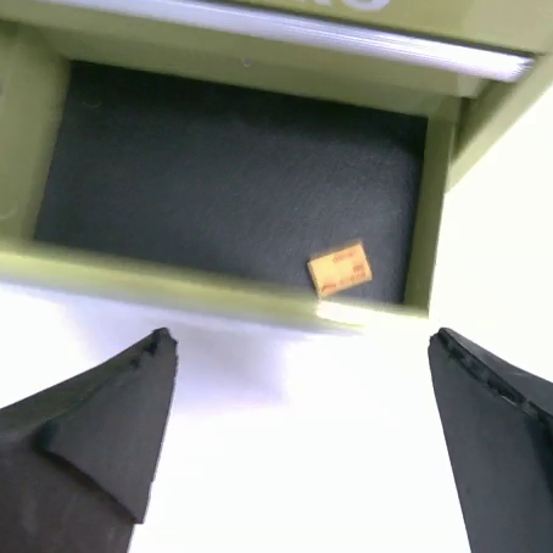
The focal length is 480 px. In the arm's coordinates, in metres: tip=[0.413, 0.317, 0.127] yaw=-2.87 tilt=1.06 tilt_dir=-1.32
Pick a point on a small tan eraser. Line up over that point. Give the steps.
Small tan eraser: at (339, 269)
Spot straight below the gripper: (294, 354)
Offset right in the picture ≈ 0.026 m
Offset up in the picture ≈ 0.048 m
Picture right, in the arm's axes = (cos(yaw), sin(yaw)) = (cos(-2.87), sin(-2.87)) = (-0.963, -0.268)
Picture up, in the arm's axes = (-sin(yaw), cos(yaw)) = (0.268, -0.963)
Move = offset right × picture right + offset up × picture up = 0.026 × (-0.963, -0.268) + 0.048 × (0.268, -0.963) = (-0.012, -0.053) m
Target = tip + move = (0.413, 0.317) + (-0.012, -0.053) = (0.401, 0.264) m
Distance to move = √((-0.012)² + (-0.053)²) = 0.054 m
Lined up already (within 0.02 m)? 0.054 ≥ 0.02, so no
